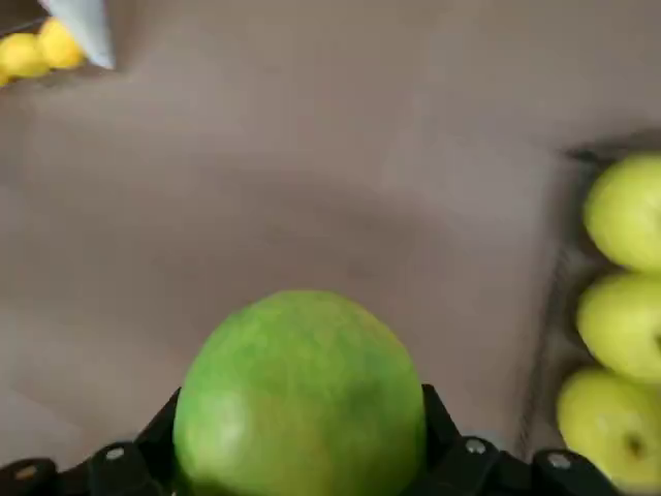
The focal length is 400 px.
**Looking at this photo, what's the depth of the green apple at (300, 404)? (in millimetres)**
98mm

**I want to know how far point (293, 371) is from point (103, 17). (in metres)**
0.65m

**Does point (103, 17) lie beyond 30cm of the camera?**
yes

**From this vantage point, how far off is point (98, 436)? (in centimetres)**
68cm

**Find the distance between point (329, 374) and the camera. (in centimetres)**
10cm

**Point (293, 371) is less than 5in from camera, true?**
yes

